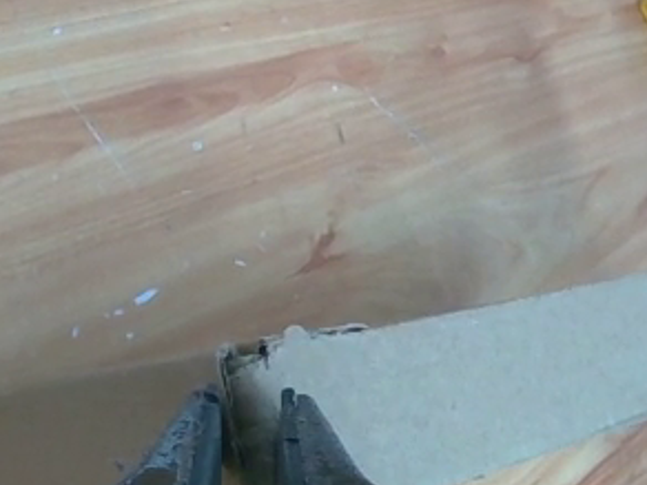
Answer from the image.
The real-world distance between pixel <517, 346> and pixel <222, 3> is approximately 18.7 centimetres.
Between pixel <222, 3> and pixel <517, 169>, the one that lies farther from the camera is pixel <517, 169>.
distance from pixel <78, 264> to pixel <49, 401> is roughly 7.8 centimetres
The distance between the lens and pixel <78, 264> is 27.5 centimetres.
